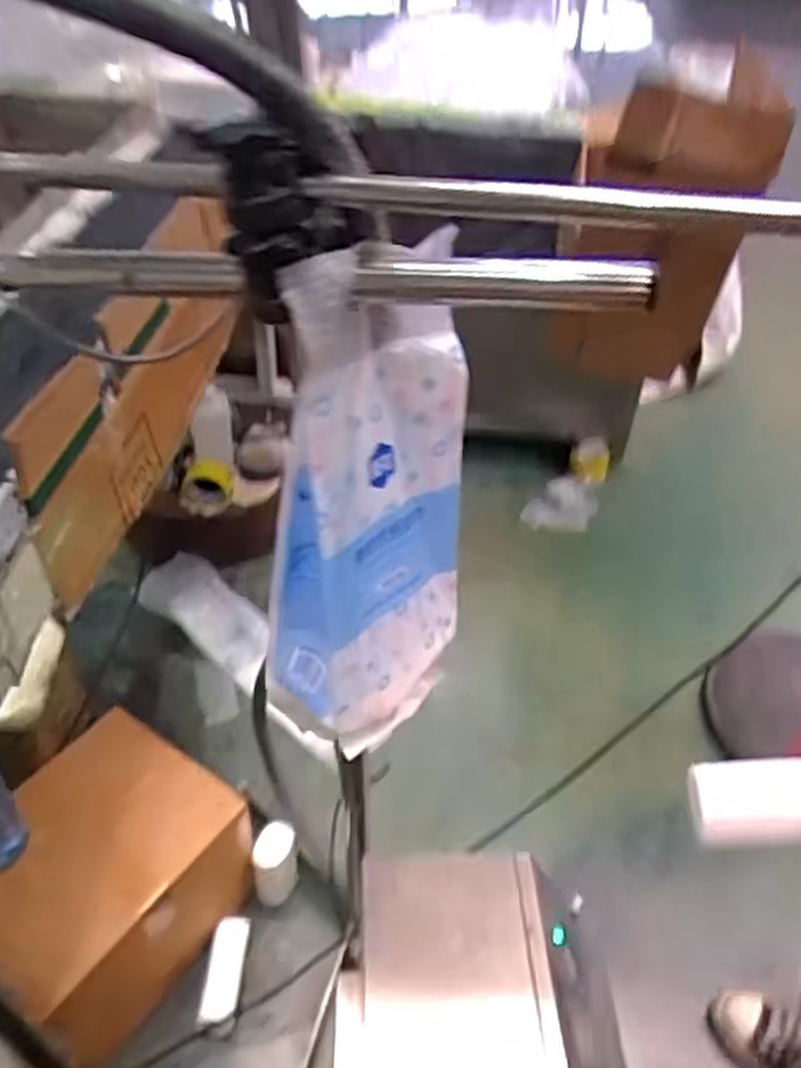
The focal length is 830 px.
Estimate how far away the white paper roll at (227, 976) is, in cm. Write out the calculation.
Endpoints: (237, 915), (213, 1037)
True size: about 17.0 cm
Apparent size = sqrt((237 - 213)^2 + (1037 - 915)^2) = 124 px
Depth = focal length * true size / apparent size = 830 * 17.0 / 124 = 113.8 cm
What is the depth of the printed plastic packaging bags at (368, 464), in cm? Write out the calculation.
Endpoints: (352, 252), (335, 737)
True size: about 33.3 cm
Apparent size = sqrt((352 - 335)^2 + (737 - 252)^2) = 485 px
Depth = focal length * true size / apparent size = 830 * 33.3 / 485 = 57.0 cm
